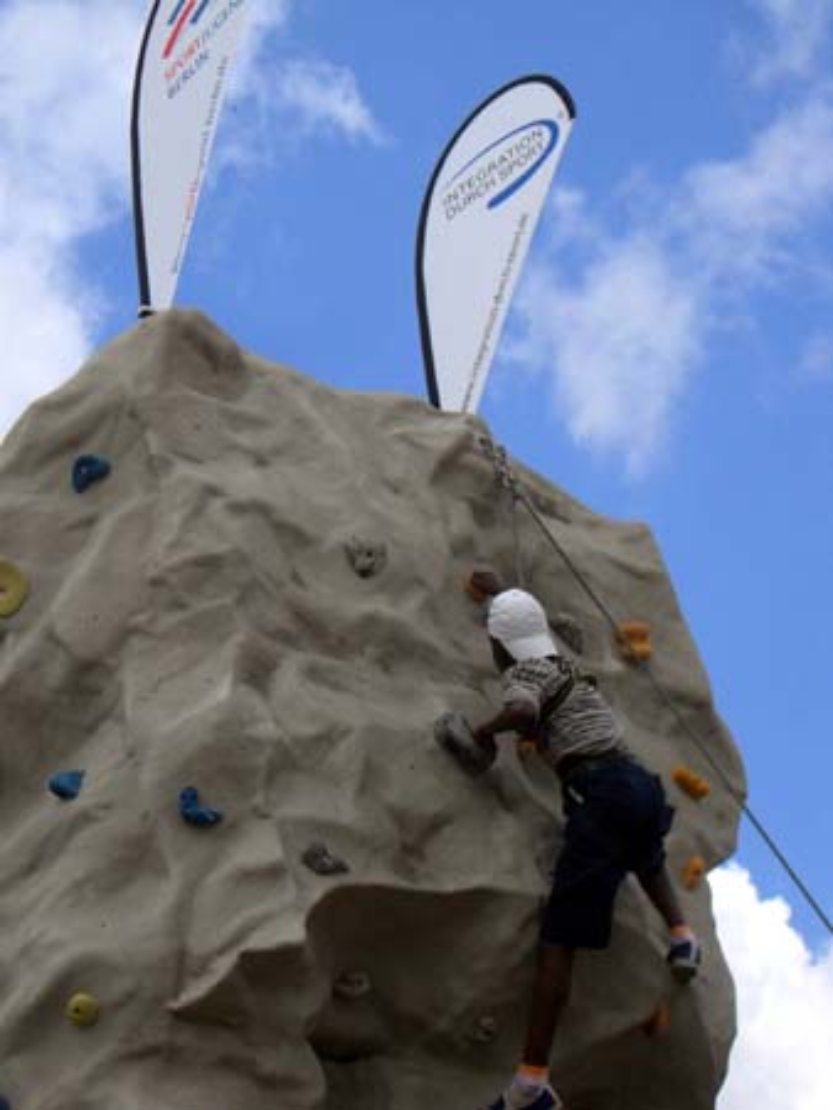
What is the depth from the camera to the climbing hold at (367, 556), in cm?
800.1
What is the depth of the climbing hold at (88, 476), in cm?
817.2
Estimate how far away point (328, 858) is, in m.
7.42
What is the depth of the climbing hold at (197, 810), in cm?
754.5
